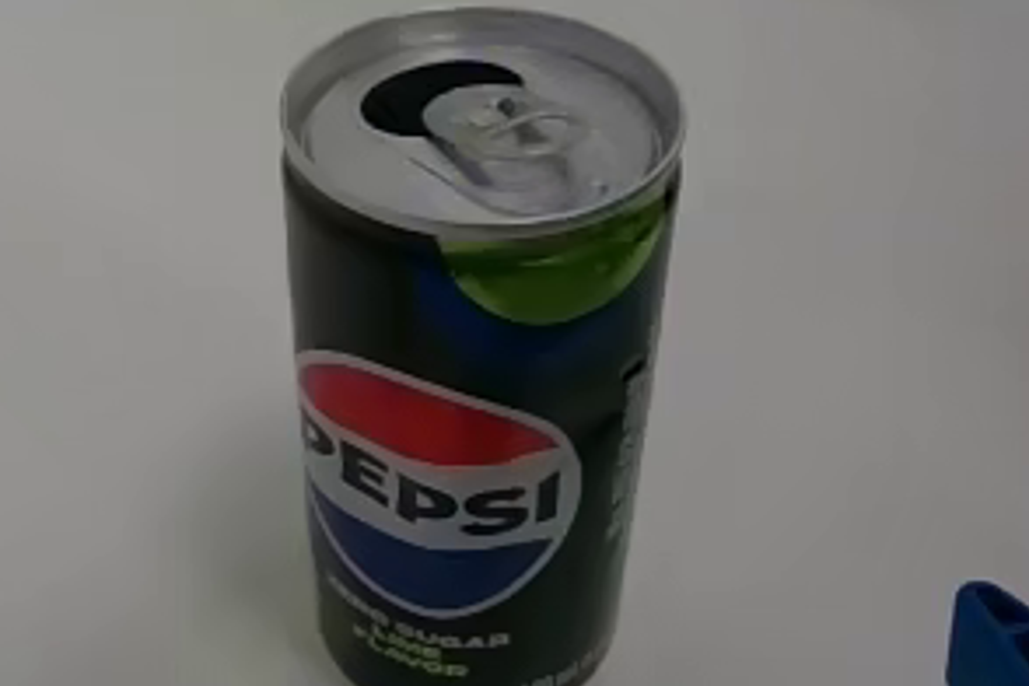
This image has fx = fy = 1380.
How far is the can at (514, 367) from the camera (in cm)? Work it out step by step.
Real size ≈ 4.9 cm
Endpoints: (295, 367), (652, 367)
Size in pixels = 652 − 295 = 357 px
Depth = focal length × real size / size in pixels = 1380 × 4.9 / 357 = 18.9 cm
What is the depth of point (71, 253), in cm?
31.6
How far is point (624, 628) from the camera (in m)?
0.24
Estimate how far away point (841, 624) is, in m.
0.24
